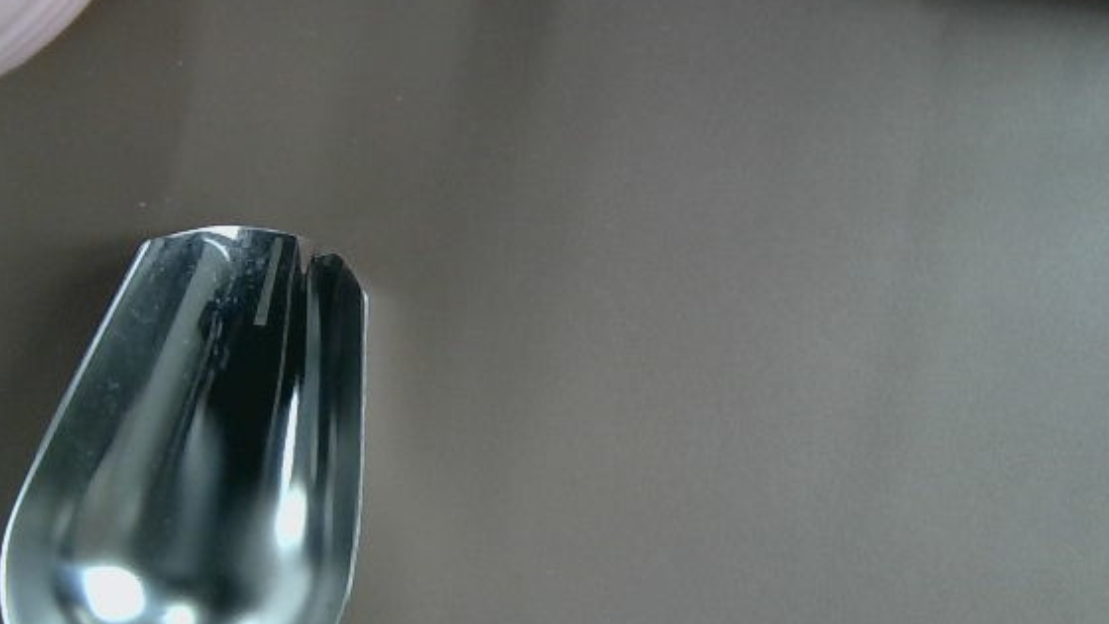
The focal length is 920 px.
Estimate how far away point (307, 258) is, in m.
0.288
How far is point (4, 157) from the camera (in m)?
0.295
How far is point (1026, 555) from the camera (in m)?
0.298
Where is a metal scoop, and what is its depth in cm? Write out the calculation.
Position in the image: (193, 490)
Opposite edges: (46, 434), (353, 568)
Span in the image = sqrt((353 - 46)**2 + (568 - 434)**2) = 335 px
Real span ~ 9.5 cm
Distance from the camera = focal length * real span / span in the image = 920 * 9.5 / 335 = 26.1 cm
